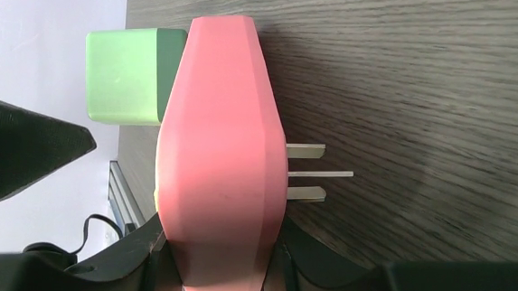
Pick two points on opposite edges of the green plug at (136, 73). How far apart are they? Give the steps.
Physical size ≈ 4.2 cm
Opposite edges: (136, 29), (136, 125)
Apparent size = 125 - 29 = 96 px
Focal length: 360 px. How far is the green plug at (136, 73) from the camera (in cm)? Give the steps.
Depth = focal length · physical size / apparent size = 360 · 4.2 / 96 = 15.8 cm
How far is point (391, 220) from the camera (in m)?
0.113
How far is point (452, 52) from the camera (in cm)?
9.6
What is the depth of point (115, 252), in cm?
8.7
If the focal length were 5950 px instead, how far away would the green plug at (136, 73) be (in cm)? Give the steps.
Depth = focal length · physical size / apparent size = 5950 · 4.2 / 96 = 260.3 cm
